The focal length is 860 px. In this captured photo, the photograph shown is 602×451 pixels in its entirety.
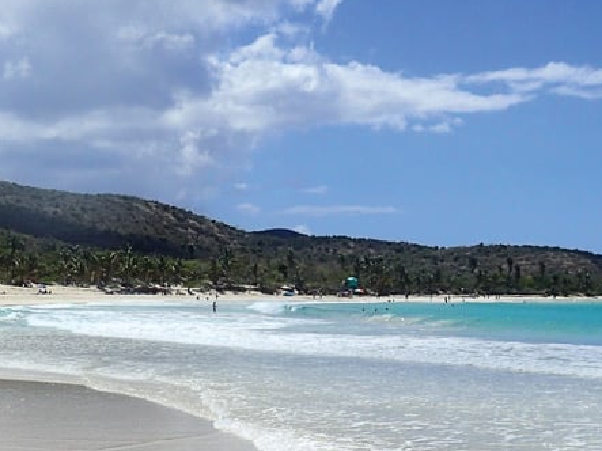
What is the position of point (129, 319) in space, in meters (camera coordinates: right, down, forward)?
(-11.13, 6.16, 54.98)

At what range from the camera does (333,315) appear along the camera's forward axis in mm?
76611

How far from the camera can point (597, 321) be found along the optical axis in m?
69.1

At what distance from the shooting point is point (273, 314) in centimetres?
7795

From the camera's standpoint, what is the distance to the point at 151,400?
16129 mm

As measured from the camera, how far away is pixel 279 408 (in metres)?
15.2

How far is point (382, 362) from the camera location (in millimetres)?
25562

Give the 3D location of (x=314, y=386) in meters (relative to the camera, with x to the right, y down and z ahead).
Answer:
(0.28, 3.52, 18.73)

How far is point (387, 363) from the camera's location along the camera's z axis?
991 inches

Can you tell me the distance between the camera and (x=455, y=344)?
3529cm

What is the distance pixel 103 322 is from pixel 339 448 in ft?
133

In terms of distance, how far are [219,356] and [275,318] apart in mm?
39896

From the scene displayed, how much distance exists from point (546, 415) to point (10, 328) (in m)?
32.5

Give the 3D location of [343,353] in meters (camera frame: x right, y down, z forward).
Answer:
(1.35, 4.28, 28.64)

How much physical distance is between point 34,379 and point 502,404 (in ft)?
33.4

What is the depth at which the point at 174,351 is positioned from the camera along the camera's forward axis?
28.9 m
